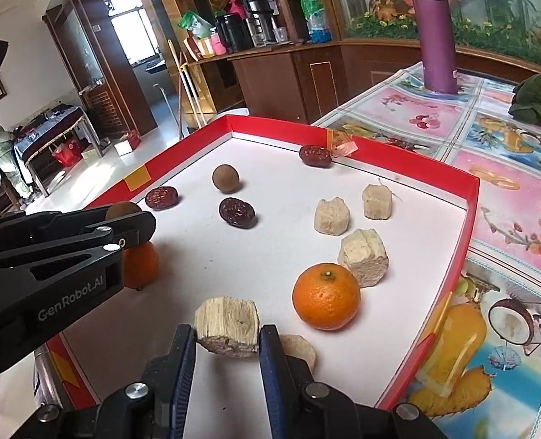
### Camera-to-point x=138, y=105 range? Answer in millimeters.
About 3201mm.

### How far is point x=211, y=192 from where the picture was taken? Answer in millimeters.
About 252mm.

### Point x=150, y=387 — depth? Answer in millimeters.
About 69mm.

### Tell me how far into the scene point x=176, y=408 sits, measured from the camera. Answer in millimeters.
About 65mm.

